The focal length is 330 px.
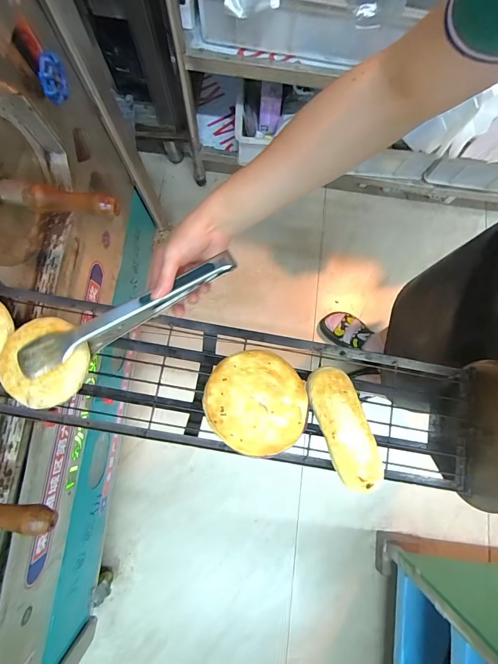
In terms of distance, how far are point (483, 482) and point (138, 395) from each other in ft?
1.54

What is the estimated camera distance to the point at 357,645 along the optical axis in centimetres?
101.0

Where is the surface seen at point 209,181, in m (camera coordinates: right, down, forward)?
(-0.151, -0.573, 1.256)

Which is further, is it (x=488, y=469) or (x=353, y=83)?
(x=488, y=469)

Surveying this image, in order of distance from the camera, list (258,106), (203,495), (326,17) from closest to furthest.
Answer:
(326,17) < (258,106) < (203,495)

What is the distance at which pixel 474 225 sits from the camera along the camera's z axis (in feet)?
3.79

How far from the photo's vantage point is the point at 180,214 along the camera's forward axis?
1216 mm

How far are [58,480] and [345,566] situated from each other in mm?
870

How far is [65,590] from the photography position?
2.321ft

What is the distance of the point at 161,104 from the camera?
1.05 m

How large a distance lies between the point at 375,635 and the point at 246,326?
3.367ft

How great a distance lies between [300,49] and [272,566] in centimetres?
134.2

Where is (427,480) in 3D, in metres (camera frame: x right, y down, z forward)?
(0.238, 0.198, 0.440)

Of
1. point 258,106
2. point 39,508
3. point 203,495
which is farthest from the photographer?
point 203,495

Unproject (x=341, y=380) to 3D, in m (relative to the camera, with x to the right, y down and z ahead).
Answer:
(0.117, 0.061, 0.416)

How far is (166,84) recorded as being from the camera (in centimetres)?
100.1

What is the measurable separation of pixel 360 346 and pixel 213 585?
0.86 metres

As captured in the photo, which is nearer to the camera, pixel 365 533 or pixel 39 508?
pixel 39 508

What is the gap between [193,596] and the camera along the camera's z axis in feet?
3.30

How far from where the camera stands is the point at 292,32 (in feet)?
2.12

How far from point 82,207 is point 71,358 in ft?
0.66

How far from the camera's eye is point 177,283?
0.40 metres
